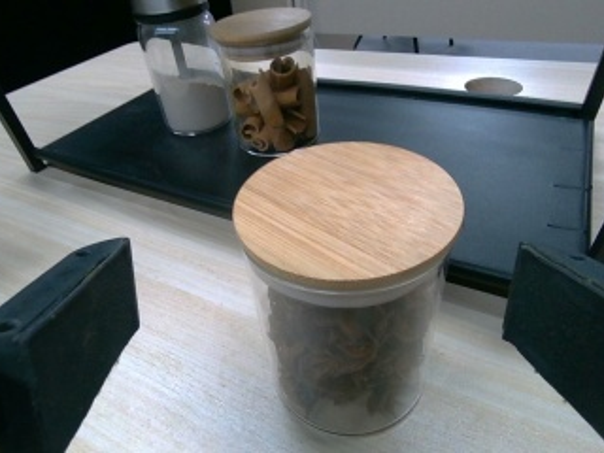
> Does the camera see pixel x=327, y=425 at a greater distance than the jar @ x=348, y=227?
Yes
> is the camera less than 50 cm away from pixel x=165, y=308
Yes
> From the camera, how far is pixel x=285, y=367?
The depth is 14.2 cm.
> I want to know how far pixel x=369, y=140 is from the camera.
It's 30.6 cm away.
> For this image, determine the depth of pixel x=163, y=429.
The depth is 16.2 cm.
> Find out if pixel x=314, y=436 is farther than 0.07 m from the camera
Yes
